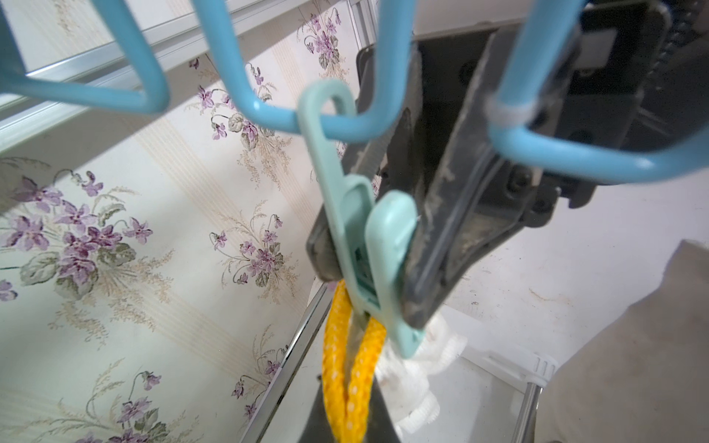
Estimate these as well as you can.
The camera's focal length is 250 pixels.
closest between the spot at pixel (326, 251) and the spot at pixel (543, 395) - the spot at pixel (326, 251)
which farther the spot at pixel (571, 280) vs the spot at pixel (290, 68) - the spot at pixel (290, 68)
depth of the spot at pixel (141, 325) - 26.7cm
